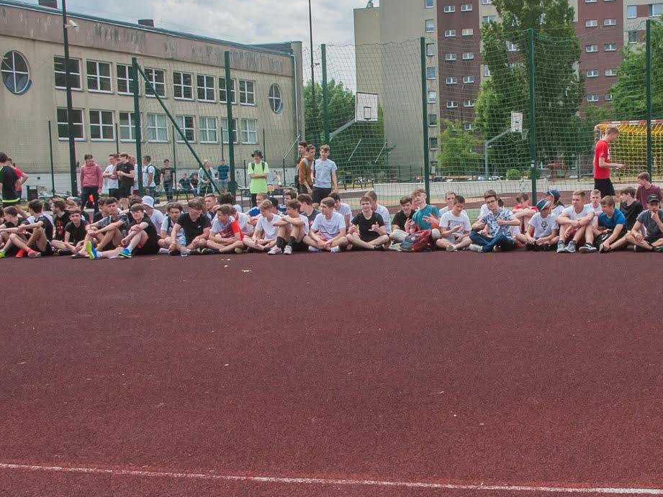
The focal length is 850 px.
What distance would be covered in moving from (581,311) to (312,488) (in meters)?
4.48

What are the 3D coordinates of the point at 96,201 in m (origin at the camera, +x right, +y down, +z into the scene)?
(-4.52, -0.94, 17.49)

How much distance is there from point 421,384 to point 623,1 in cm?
7091

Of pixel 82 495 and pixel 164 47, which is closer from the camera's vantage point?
pixel 82 495

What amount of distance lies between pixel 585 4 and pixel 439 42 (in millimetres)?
13483

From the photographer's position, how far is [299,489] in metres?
4.35

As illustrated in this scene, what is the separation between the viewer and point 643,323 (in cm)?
734

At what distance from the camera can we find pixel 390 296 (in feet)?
30.8

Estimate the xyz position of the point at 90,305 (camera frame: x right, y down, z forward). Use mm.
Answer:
(-2581, 606, 9823)

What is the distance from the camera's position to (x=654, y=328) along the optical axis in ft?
23.3

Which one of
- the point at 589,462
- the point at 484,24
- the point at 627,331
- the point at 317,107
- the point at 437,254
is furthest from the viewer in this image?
the point at 484,24

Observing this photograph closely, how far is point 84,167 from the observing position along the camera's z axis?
2047cm

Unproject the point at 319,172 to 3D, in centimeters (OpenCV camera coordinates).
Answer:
(-19, -141, 1593)

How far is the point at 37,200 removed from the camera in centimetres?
1768

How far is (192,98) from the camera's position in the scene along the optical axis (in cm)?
5076

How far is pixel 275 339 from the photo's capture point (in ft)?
24.9

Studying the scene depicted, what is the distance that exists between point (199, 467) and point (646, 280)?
6570 millimetres

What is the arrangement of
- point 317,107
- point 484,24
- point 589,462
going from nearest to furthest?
point 589,462, point 317,107, point 484,24

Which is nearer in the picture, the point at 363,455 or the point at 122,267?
the point at 363,455

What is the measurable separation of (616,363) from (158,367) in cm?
349

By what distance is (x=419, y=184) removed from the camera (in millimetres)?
18841

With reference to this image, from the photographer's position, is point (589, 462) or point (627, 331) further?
point (627, 331)

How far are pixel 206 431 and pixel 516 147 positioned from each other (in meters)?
14.1
